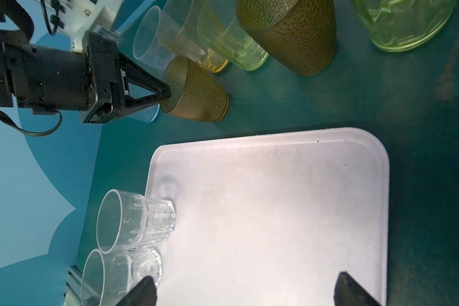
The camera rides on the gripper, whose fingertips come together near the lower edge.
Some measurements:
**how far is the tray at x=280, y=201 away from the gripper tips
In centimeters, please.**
14.5 centimeters

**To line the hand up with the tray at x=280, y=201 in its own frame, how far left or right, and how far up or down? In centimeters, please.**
4.8 centimeters to the right, 4.7 centimeters down

